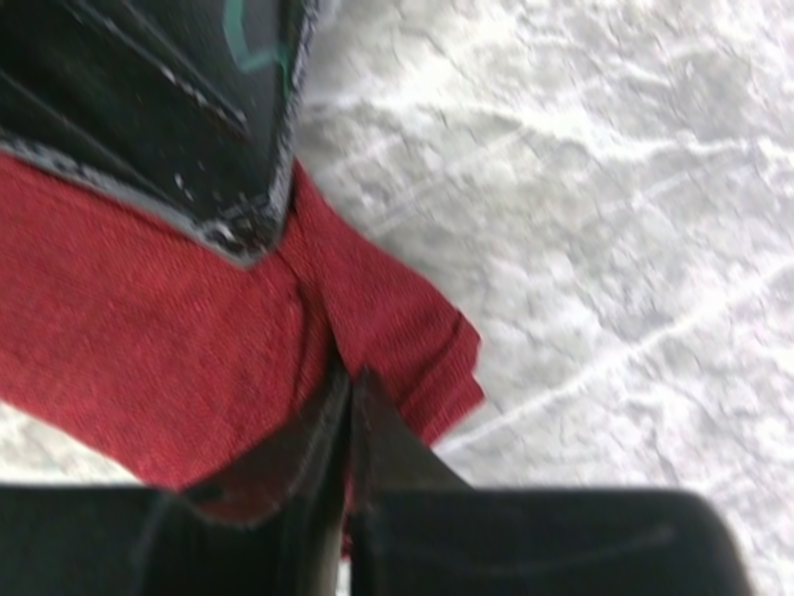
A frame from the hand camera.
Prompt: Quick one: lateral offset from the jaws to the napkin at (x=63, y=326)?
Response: Left by 2.7 inches.

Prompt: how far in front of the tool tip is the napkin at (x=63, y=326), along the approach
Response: 0.4 inches.

